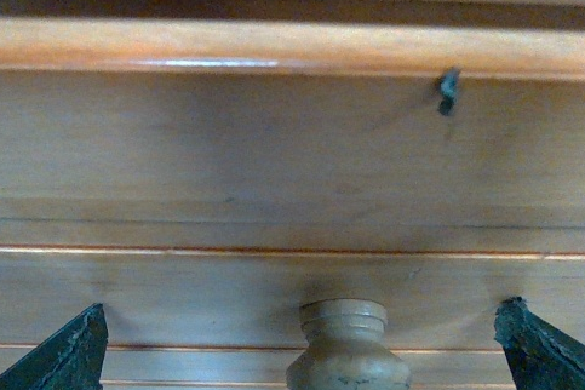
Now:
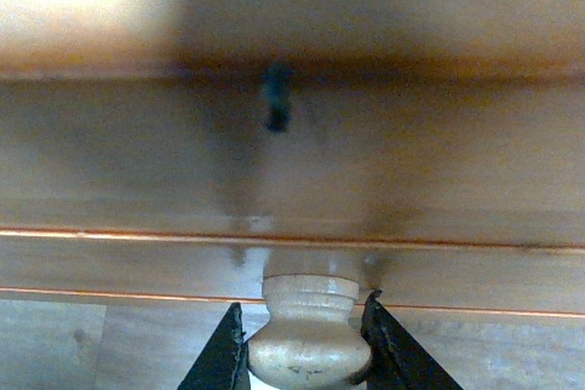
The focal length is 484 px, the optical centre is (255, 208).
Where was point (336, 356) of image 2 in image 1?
moved
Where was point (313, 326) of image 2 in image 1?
moved
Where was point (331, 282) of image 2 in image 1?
moved
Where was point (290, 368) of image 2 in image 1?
moved
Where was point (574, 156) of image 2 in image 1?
out of view
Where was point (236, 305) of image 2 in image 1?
on the gripper
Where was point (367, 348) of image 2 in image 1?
on the gripper
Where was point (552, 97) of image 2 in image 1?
out of view
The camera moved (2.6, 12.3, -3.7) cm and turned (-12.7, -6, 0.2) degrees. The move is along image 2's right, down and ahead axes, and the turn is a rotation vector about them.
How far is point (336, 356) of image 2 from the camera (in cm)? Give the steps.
Match in image 1: it moved, so can't triangulate
Estimated depth ≈ 8.0 cm
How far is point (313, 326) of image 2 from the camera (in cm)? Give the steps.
Match in image 1: it moved, so can't triangulate
Estimated depth ≈ 8.4 cm
